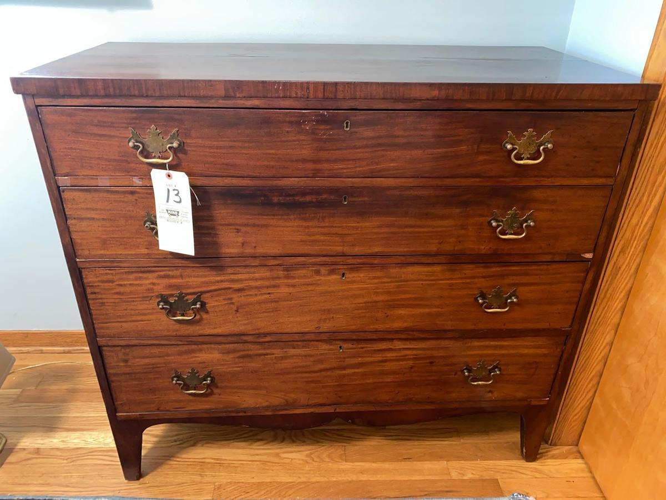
[request] which is larger the wood grain top or the white auction tag
Answer in a sentence.
[reply] bigger is the wood grain top
[request] Tell me the actual length of the antique wooden chest of drawers at (333, 225). Tell me briefly.
[reply] Looks like 998 millimeters.
[request] How far should the jaws open to grab the white auction tag? Tell me briefly.
[reply] Looks like 62 millimeters.
[request] How long is the top drawer at (331, 143) please? Tell me briefly.
[reply] Somewhere around 964 millimeters.
[request] depth from camera for the wood grain top
Answer in a sentence.
[reply] I'd say 1190 millimeters.
